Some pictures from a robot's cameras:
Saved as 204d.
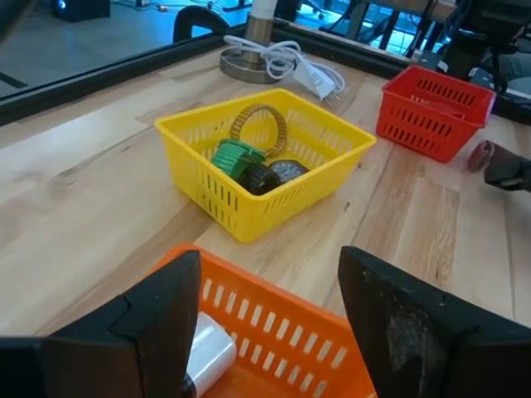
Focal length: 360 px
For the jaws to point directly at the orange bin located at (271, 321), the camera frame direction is down.
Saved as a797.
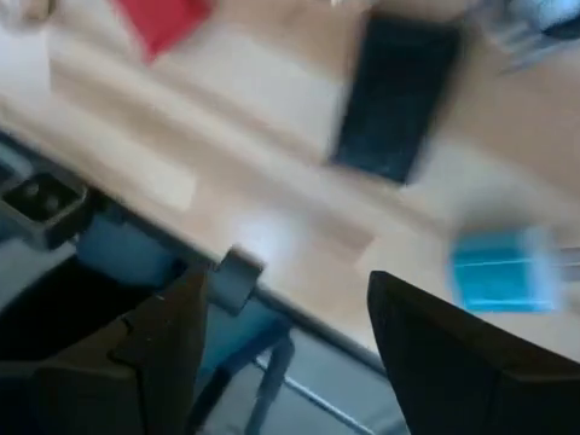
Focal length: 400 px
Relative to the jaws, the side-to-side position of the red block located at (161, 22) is two inches left.
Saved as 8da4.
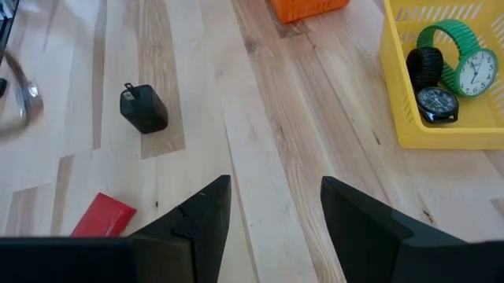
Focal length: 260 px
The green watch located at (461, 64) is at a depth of nine inches.
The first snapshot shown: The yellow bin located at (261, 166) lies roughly seven inches from the fingertips.
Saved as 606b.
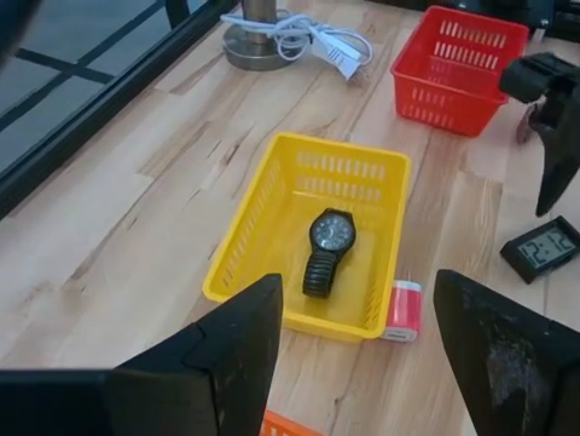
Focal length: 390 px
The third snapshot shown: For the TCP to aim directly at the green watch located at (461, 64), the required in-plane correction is seven inches right and two inches up.
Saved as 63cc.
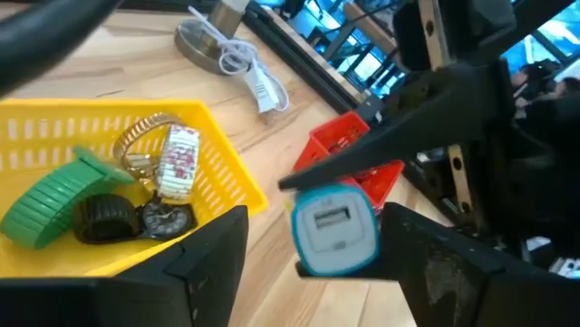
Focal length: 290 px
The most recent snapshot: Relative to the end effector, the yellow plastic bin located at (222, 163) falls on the left.
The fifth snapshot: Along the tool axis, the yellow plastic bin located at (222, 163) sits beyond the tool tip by five inches.
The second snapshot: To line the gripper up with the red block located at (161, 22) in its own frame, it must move three inches up.
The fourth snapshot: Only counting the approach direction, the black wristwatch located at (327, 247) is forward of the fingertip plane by seven inches.
